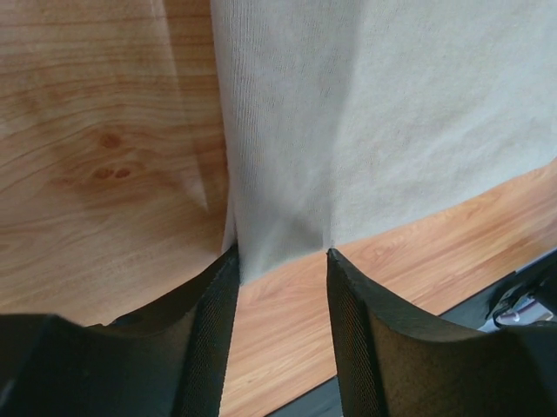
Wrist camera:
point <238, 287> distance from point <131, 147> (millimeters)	71
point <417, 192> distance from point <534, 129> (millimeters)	96
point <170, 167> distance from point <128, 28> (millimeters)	42
